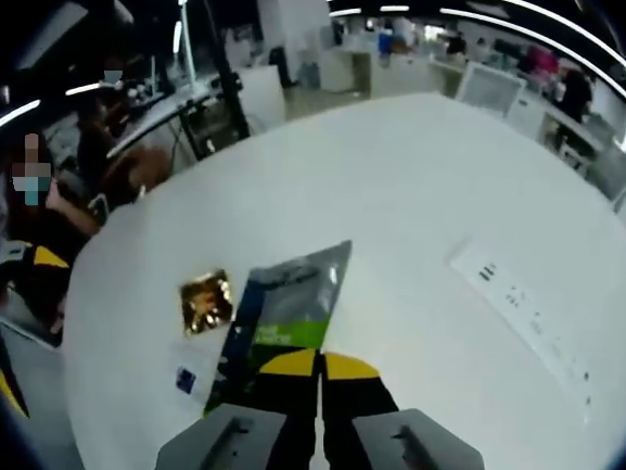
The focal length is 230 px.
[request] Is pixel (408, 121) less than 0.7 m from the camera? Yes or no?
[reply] Yes.
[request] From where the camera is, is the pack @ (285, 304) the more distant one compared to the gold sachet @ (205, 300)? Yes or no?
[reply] No.
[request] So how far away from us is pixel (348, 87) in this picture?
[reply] 2.939 m.
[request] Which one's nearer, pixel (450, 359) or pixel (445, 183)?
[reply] Pixel (450, 359).
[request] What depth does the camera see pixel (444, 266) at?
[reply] 0.204 m.
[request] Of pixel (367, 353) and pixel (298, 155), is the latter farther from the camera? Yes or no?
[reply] Yes.
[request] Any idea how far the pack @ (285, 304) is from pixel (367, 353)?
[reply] 0.076 m.
